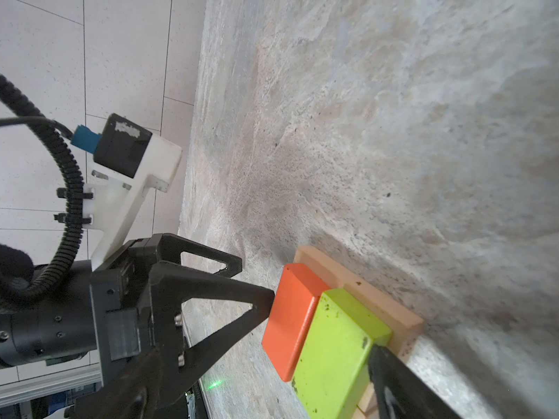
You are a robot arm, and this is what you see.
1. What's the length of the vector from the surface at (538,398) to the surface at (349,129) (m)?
0.128
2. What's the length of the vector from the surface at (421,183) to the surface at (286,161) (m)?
0.105
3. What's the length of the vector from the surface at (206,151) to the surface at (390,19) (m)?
0.287
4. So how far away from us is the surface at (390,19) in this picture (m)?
0.130
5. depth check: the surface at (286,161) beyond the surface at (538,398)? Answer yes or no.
Yes
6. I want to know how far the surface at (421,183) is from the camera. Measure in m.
0.111
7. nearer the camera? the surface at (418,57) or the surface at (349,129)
surface at (418,57)
